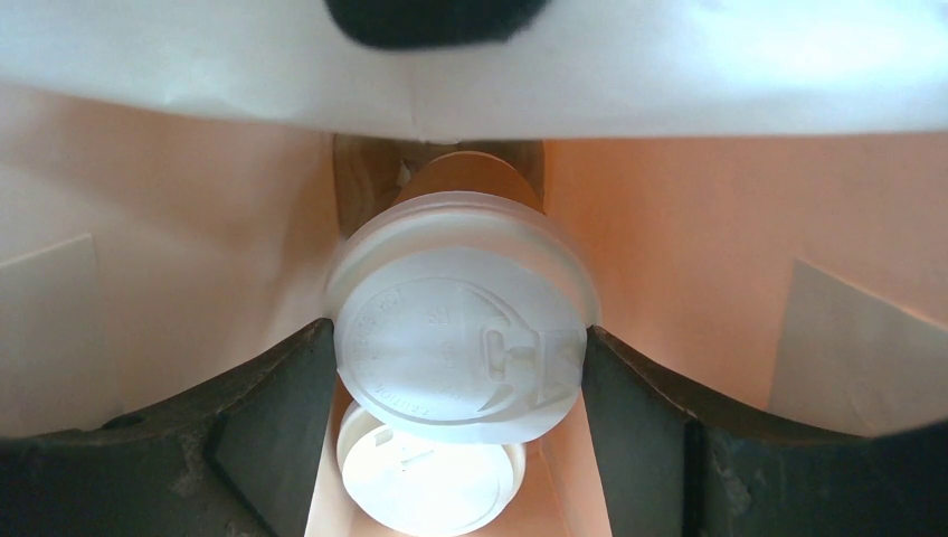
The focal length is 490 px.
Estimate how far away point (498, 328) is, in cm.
13.5
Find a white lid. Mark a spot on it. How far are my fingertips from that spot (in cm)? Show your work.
Where the fingertips would meet: pixel (458, 333), depth ≈ 14.9 cm
White lid: pixel (462, 293), depth ≈ 13.2 cm
Forward = object depth - fingertip depth = 13.2 - 14.9 = -1.7 cm
Right of the fingertips ≈ 0.1 cm
Down from the fingertips ≈ -1.3 cm
Total distance = √(forward² + right² + down²) = √((-1.7)² + 0.1² + (-1.3)²) = 2.1 cm
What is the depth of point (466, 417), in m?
0.149
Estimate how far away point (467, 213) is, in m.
0.129
